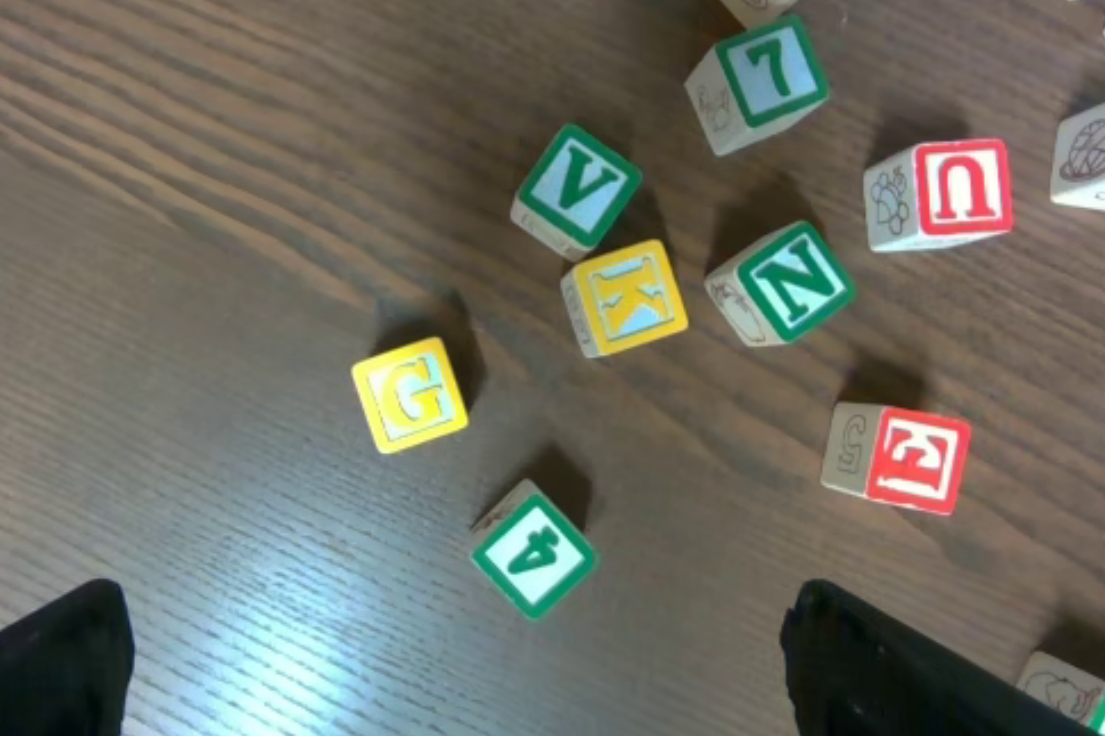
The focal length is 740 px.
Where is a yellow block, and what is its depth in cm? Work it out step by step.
Position in the image: (408, 393)
Opposite edges: (394, 349), (426, 440)
Span in pixels = √((426 - 394)² + (440 - 349)²) = 96 px
Actual span ≈ 3.0 cm
Depth = focal length × actual span / span in pixels = 740 × 3.0 / 96 = 23.1 cm
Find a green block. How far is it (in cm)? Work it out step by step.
Position in the image: (798, 283)
Opposite edges: (768, 242), (823, 320)
Span in pixels = √((823 - 768)² + (320 - 242)²) = 95 px
Actual span ≈ 3.0 cm
Depth = focal length × actual span / span in pixels = 740 × 3.0 / 95 = 23.4 cm
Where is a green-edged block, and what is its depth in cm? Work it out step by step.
Position in the image: (534, 557)
Opposite edges: (501, 521), (568, 589)
Span in pixels = √((568 - 501)² + (589 - 521)²) = 95 px
Actual span ≈ 3.0 cm
Depth = focal length × actual span / span in pixels = 740 × 3.0 / 95 = 23.4 cm
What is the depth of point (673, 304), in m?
0.23
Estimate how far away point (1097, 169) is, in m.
0.24
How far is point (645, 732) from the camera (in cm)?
26.1
